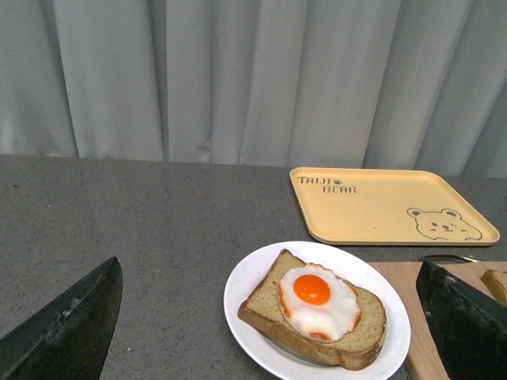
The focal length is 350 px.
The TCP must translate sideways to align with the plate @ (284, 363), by 4 cm right.
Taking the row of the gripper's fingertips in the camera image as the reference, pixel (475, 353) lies below it.
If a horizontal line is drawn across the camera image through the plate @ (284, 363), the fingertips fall above it.
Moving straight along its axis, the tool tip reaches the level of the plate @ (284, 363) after 14 cm.
